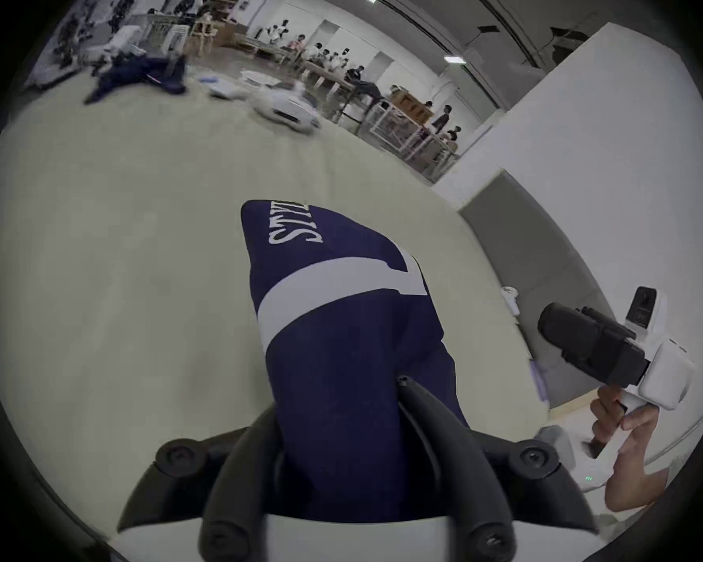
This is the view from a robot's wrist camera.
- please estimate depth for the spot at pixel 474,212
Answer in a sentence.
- The spot at pixel 474,212 sits about 108.6 centimeters away.
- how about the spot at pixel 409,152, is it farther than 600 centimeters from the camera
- No
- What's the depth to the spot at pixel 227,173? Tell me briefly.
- 29.3 centimeters or so.
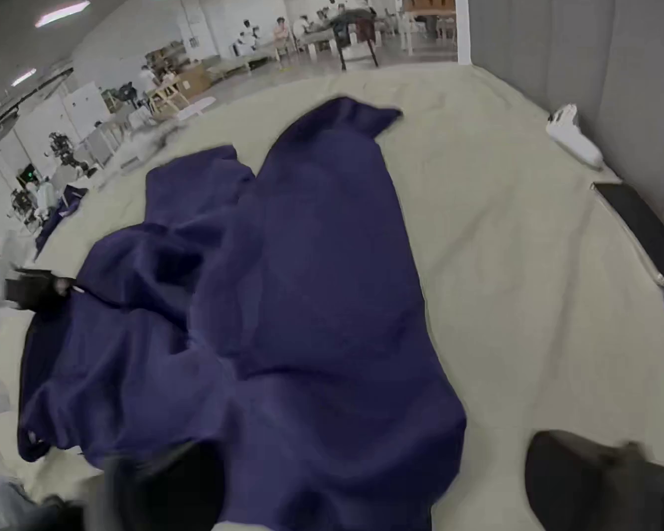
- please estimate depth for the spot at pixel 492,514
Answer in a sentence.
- The spot at pixel 492,514 sits about 8.7 centimeters away.
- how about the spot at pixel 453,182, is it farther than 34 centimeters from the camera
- No
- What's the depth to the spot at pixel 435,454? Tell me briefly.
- 11.2 centimeters or so.
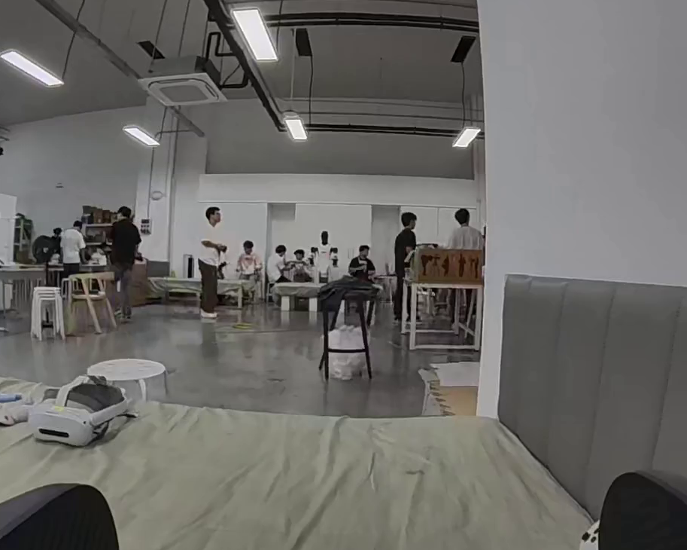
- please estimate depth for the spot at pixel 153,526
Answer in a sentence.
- The spot at pixel 153,526 sits about 52.7 centimeters away.
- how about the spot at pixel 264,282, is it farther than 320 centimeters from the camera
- Yes
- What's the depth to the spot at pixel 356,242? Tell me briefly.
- 751.8 centimeters or so.
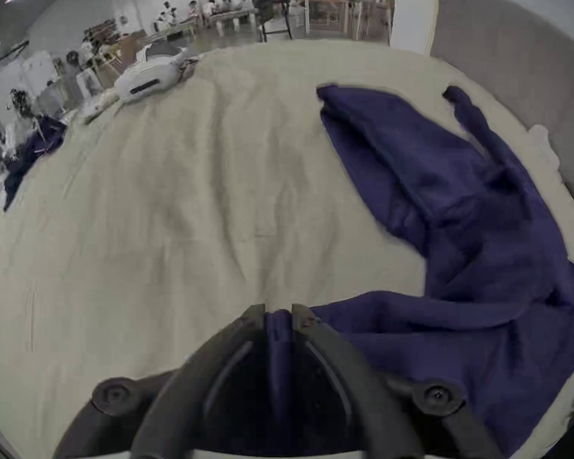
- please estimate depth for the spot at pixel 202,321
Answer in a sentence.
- The spot at pixel 202,321 sits about 14.2 centimeters away.
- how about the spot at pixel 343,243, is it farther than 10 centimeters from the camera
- Yes
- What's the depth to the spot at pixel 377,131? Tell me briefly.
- 18.6 centimeters or so.
